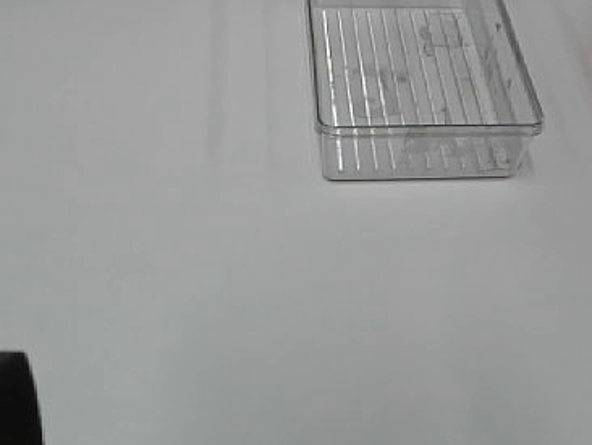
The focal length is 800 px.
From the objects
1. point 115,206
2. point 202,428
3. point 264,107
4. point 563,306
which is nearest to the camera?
point 202,428

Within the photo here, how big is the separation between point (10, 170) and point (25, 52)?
10.7cm

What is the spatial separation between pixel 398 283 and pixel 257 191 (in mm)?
103

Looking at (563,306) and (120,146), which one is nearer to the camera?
(563,306)

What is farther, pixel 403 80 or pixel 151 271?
pixel 403 80

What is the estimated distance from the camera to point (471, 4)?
0.574 meters

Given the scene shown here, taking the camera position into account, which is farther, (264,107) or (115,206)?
(264,107)

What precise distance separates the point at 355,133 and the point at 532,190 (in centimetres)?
11.8

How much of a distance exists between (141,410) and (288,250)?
117mm

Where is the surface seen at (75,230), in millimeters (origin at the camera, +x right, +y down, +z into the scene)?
(-122, 4, 457)

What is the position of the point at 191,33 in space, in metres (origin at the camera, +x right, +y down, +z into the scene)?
(-0.073, -0.134, 0.567)

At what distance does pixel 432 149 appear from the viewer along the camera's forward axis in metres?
0.466

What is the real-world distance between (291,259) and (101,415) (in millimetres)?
126

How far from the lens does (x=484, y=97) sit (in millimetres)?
529

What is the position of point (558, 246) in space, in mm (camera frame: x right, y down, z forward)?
(152, 14, 454)

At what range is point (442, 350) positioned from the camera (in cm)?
41.1

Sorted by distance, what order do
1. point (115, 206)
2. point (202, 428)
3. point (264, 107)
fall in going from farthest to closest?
point (264, 107) > point (115, 206) > point (202, 428)

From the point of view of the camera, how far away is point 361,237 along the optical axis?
45.6cm

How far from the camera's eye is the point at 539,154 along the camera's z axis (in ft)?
1.638

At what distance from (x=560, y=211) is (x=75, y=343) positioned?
282mm

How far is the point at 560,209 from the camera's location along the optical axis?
47.1cm

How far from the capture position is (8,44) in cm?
55.5

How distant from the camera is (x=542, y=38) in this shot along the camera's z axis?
574mm
